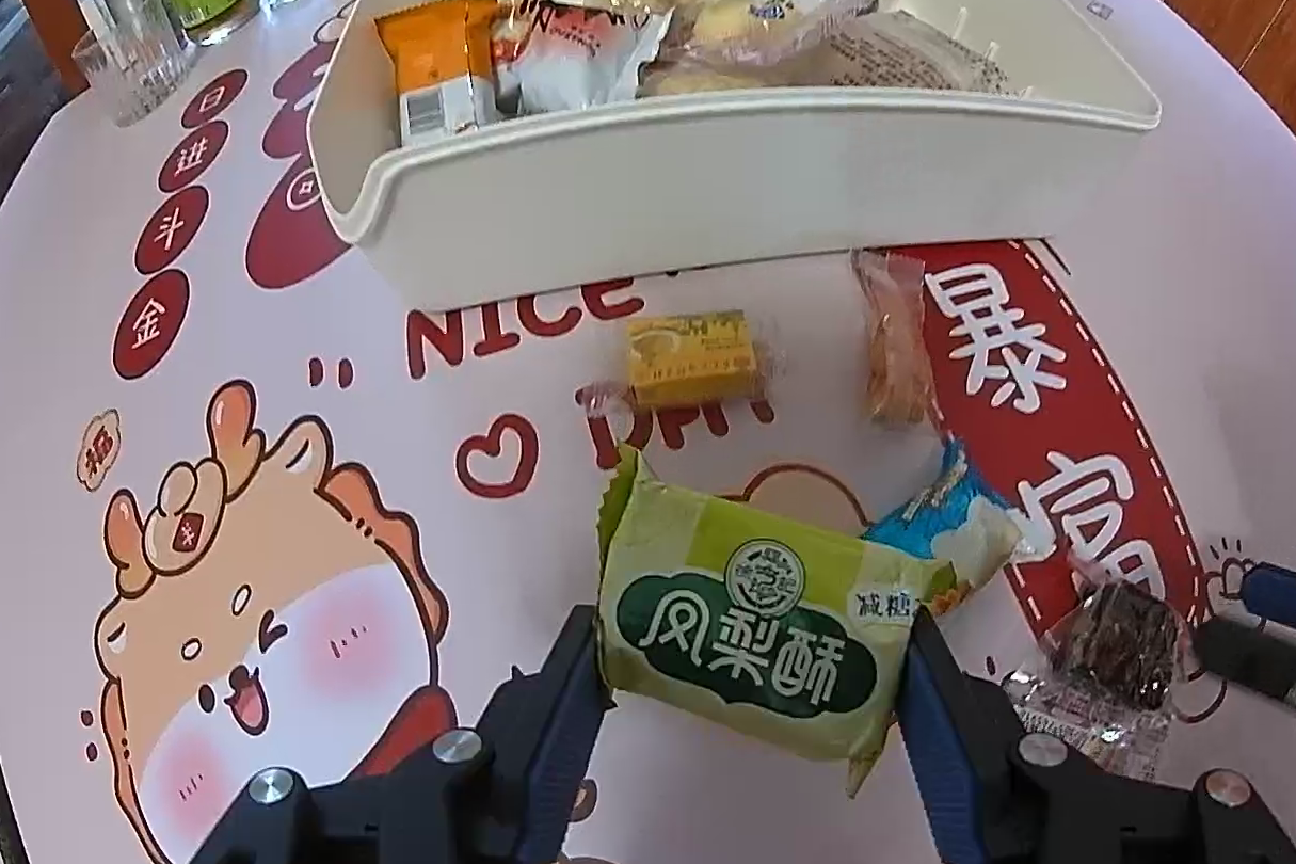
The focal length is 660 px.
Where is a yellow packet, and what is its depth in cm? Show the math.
Position in the image: (692, 360)
Opposite edges: (694, 315), (700, 406)
Size in the image = sqrt((700 - 694)^2 + (406 - 315)^2) = 91 px
True size ≈ 3.1 cm
Distance = focal length * true size / size in the image = 660 * 3.1 / 91 = 22.5 cm
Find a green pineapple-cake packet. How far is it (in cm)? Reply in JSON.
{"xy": [750, 613], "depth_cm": 11.0}
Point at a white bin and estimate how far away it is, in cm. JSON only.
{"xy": [745, 184], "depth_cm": 20.1}
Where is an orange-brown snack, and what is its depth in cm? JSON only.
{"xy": [894, 353], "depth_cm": 21.7}
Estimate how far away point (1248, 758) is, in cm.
18.7
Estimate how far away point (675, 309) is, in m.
0.239
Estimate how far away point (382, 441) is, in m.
0.209
